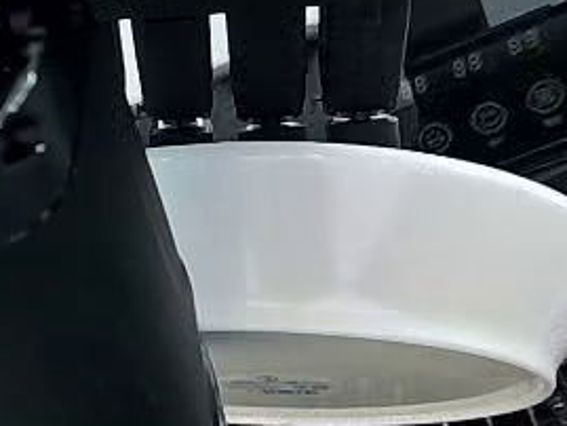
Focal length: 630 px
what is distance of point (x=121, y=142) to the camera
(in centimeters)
6.1 cm
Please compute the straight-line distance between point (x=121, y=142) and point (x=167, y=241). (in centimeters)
1.6 cm
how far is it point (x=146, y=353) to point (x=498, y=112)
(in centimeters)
25.6 cm
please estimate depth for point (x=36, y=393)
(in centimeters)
6.7 cm
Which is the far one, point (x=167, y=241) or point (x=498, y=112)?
point (x=498, y=112)
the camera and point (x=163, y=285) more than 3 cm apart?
yes
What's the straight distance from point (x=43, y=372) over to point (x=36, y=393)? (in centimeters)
0.3 cm
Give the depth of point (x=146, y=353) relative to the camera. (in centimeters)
7.0 cm
